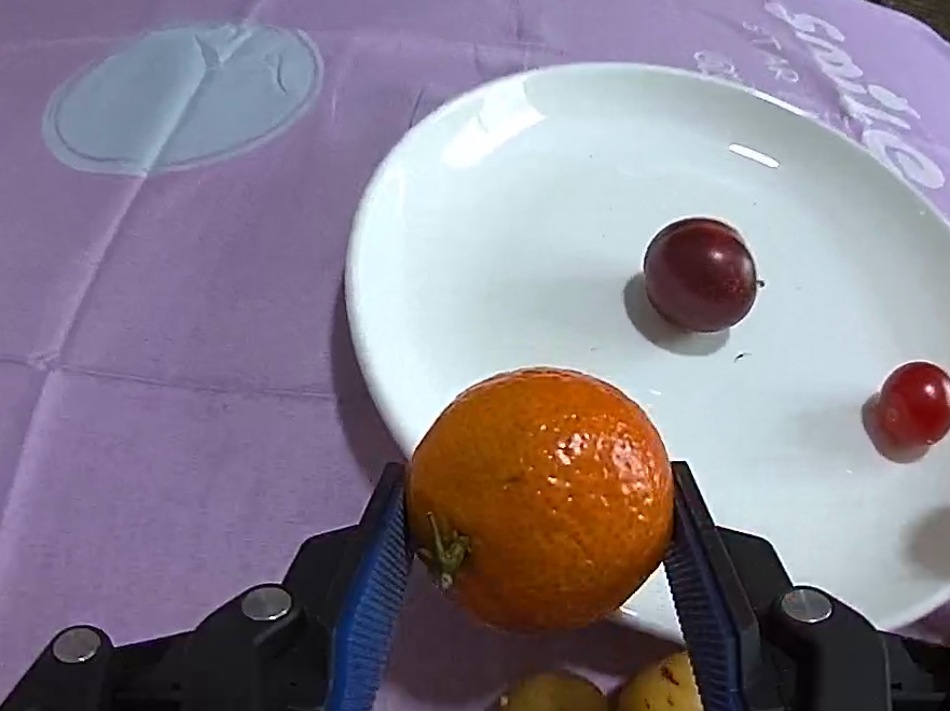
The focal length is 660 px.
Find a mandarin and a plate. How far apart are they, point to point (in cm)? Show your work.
Mandarin: pixel (539, 499), depth: about 9.1 cm
Plate: pixel (537, 159), depth: about 27.0 cm
Offset across the image: about 8.9 cm
Depth offset = 27.0 - 9.1 = 17.9 cm
Distance = sqrt(offset across the image^2 + depth offset^2) = sqrt(8.9^2 + 17.9^2) = 20.0 cm
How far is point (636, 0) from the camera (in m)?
0.45
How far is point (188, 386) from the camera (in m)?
0.20
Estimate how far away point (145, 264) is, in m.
0.22
